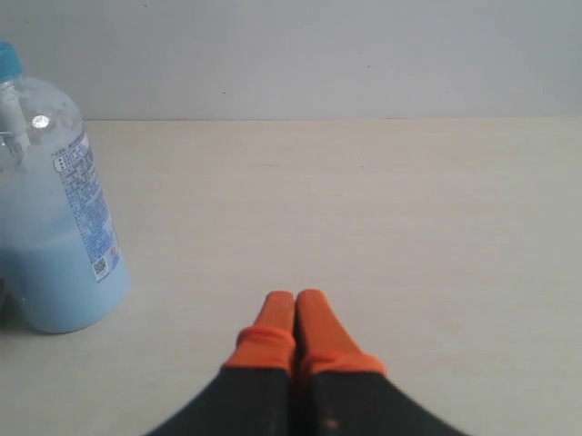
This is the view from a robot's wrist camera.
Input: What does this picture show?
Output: A gripper with orange fingertips reaches over a pale, mostly bare surface, with a bluish container near the left edge.
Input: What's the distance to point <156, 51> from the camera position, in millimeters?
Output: 635 mm
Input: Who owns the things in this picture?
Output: The photo can't tell me who owns them.
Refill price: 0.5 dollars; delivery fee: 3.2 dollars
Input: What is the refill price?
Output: 0.5 dollars
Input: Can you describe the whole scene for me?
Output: A plain, light-coloured surface fills most of the view, with a pale grey background behind it. On the left stands a translucent bluish container with a printed label, partly cut off by the edge of the photo. At the bottom, the orange tips of a dark gripper point into the scene.
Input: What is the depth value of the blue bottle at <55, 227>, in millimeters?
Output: 312 mm
